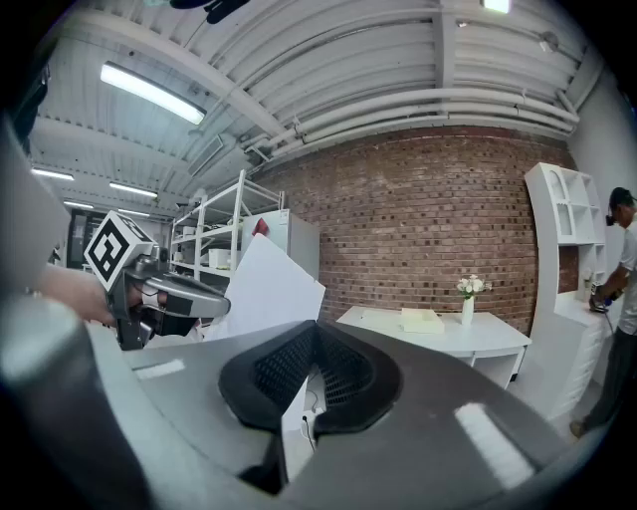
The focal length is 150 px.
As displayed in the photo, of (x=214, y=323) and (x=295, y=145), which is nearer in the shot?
(x=214, y=323)

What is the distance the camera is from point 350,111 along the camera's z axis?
1.070m

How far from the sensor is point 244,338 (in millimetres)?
74

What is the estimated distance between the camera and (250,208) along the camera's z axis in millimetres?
1932

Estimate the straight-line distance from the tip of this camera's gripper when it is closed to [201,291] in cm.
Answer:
15.5

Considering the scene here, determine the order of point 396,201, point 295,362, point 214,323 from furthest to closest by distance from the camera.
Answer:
point 396,201 → point 214,323 → point 295,362

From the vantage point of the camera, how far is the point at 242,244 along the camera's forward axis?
120.8 cm

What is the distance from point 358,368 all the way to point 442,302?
1.410m

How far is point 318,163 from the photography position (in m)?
1.650

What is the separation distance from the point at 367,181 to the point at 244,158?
5.639 feet

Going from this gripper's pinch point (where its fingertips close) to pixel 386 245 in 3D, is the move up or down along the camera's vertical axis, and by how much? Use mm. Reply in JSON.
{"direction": "up", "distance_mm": 93}

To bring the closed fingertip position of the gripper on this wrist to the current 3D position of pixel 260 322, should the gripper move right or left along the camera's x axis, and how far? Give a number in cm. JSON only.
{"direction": "left", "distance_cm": 7.2}

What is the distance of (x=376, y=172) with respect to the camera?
52.48 inches

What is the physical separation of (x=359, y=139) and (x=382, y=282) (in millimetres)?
1530

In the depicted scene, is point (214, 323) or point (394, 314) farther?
point (394, 314)

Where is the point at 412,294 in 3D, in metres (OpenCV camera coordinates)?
(0.784, 0.371, 1.117)

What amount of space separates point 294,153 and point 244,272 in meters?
2.074

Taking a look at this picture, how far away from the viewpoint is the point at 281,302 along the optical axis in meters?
0.203

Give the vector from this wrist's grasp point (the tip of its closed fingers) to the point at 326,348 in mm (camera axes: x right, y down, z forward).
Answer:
(12, 14, -15)

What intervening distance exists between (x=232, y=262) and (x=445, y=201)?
75.03 inches

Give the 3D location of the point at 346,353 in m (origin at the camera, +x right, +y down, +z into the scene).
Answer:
(0.015, 0.057, 0.072)

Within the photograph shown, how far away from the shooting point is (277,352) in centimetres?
6.7

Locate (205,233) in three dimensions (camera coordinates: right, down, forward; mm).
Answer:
(-1347, -196, 1537)

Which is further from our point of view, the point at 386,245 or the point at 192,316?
the point at 386,245

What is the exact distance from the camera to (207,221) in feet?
7.594

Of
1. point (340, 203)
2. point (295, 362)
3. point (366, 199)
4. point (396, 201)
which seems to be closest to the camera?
point (295, 362)

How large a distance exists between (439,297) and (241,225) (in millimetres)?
1813
